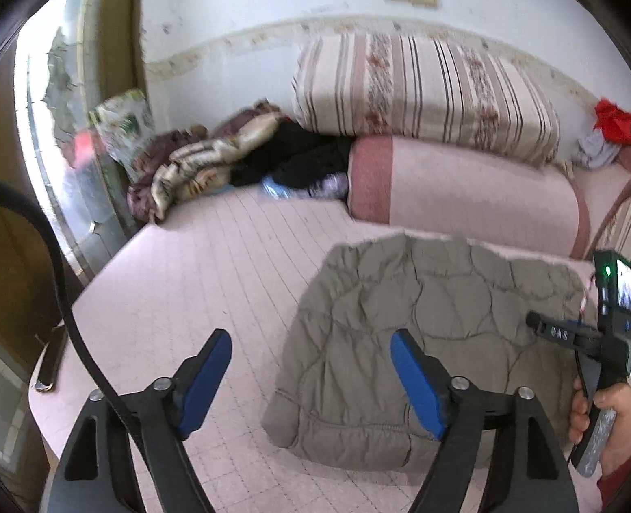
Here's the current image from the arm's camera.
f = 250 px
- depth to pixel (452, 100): 463 mm
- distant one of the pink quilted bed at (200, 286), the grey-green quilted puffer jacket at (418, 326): The pink quilted bed
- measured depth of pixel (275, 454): 207 mm
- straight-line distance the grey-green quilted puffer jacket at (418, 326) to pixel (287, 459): 203 mm
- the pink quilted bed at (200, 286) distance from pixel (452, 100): 706 mm
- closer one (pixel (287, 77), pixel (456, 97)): Pixel (456, 97)
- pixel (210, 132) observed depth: 838 mm
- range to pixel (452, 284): 263 mm
